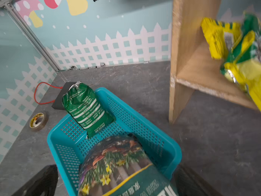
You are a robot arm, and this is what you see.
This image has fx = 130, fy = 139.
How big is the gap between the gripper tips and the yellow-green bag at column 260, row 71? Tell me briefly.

Looks like 23.1cm.

